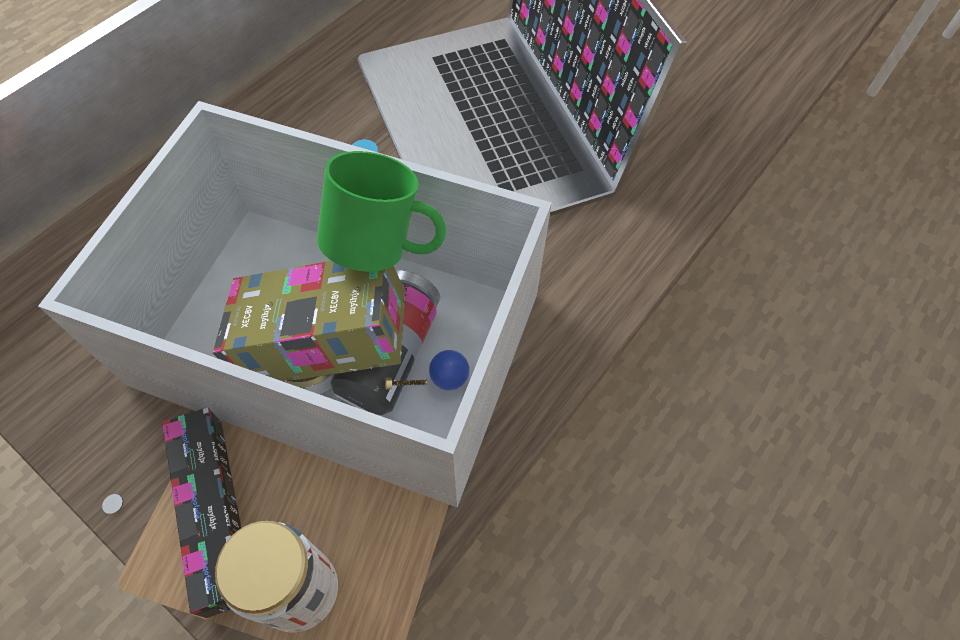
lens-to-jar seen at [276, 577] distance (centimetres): 51.1
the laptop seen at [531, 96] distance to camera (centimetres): 93.0
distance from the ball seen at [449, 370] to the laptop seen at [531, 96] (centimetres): 43.7
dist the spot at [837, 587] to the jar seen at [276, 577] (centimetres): 116.6
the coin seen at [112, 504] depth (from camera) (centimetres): 67.0
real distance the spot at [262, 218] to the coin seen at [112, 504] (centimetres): 36.1
